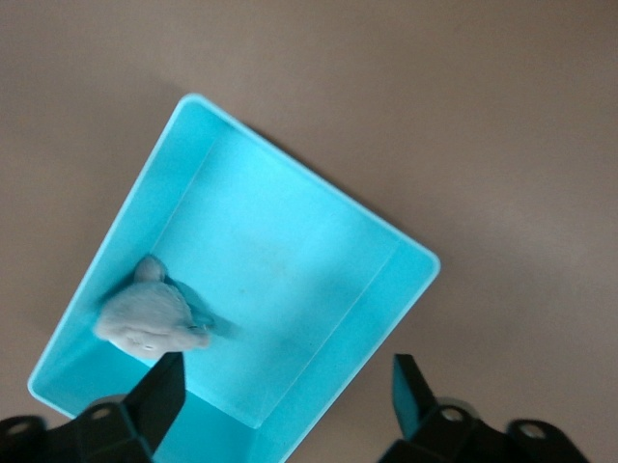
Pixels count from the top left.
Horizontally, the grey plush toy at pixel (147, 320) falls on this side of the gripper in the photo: left
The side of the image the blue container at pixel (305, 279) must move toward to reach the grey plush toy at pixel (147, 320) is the left.
